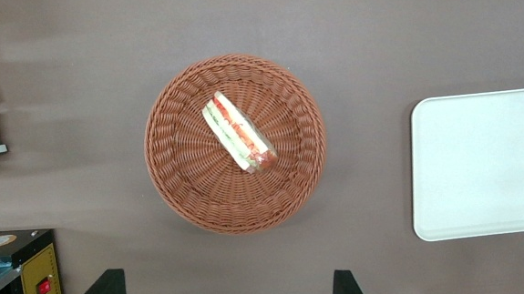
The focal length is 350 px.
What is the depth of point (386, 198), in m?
0.653
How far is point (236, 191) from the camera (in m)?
0.629
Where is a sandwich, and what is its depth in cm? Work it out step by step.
Position in the image: (239, 132)
Edge pixels: (223, 146), (251, 121)
Size in pixels = sqrt((251 - 223)^2 + (146 - 121)^2) = 38 px
Actual size ≈ 5.6 cm
Depth = focal length * actual size / size in pixels = 350 * 5.6 / 38 = 51.6 cm
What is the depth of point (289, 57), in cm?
60.6
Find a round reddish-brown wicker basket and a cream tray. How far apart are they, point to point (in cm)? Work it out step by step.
Round reddish-brown wicker basket: pixel (169, 148), depth ≈ 60.4 cm
Cream tray: pixel (484, 162), depth ≈ 64.5 cm
Difference across the image ≈ 56.7 cm
Depth difference = 64.5 - 60.4 = 4.1 cm
Straight-line distance = sqrt(difference across the image^2 + depth difference^2) = sqrt(56.7^2 + 4.1^2) = 56.8 cm
